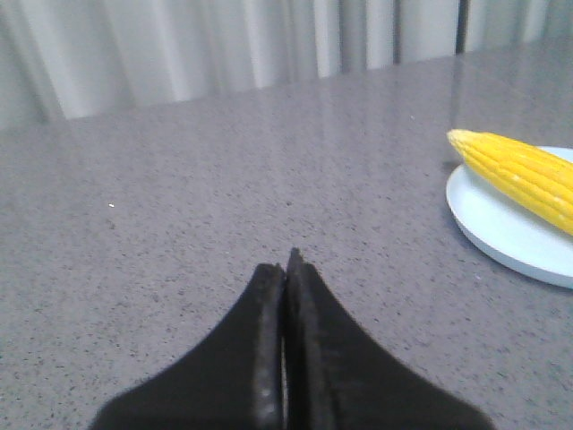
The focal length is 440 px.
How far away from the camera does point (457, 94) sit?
61.8 cm

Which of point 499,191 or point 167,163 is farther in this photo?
point 167,163

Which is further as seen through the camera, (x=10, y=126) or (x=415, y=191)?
(x=10, y=126)

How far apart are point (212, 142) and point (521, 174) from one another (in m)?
0.360

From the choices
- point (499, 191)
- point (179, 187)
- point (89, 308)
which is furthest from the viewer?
point (179, 187)

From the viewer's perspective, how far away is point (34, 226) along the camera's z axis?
450mm

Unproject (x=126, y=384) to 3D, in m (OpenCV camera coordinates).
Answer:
(-0.103, 0.122, 0.285)

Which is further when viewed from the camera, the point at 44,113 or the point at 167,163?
the point at 44,113

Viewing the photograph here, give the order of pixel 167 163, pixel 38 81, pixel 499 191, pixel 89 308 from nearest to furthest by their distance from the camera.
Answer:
pixel 89 308 → pixel 499 191 → pixel 167 163 → pixel 38 81

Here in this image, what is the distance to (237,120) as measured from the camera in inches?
24.56

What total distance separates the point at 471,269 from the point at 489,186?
118mm

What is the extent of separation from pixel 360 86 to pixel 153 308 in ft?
1.575

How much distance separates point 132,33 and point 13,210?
1.041ft

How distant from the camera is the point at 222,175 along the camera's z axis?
498mm

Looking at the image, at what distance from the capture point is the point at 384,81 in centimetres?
68.9

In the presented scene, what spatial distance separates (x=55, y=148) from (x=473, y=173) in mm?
530

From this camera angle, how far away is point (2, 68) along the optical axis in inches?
25.57

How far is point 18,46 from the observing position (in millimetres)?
645

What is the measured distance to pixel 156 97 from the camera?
709mm

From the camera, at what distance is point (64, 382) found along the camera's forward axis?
291mm

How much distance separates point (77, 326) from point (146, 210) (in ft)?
0.484

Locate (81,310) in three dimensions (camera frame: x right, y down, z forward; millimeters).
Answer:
(-160, 90, 345)

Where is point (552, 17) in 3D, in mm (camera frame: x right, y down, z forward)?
(457, -305, 759)
